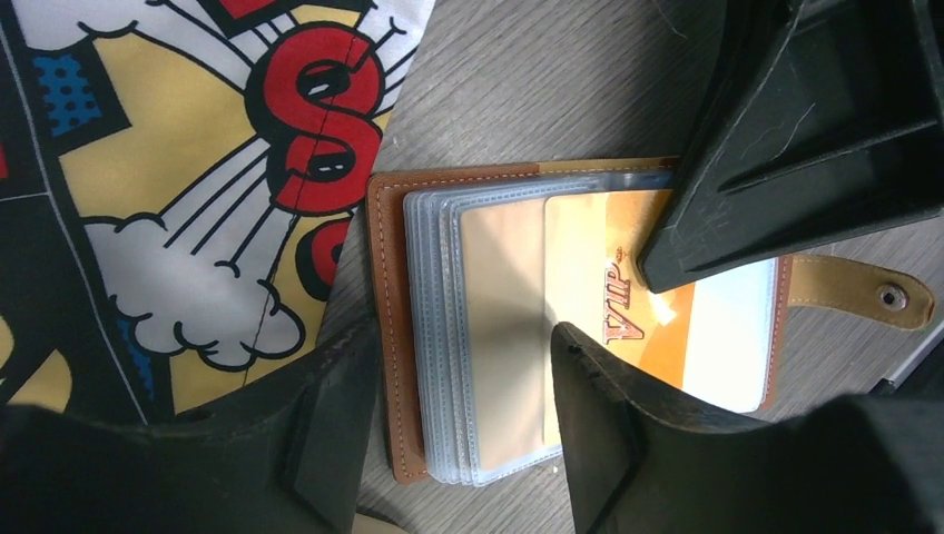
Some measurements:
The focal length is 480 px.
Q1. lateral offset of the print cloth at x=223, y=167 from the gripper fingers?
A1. I'd say 59 millimetres left.

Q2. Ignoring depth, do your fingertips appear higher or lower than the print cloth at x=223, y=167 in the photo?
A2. The fingertips are lower in the photo.

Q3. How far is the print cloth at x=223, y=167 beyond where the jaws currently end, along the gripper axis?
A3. 14 millimetres ahead.

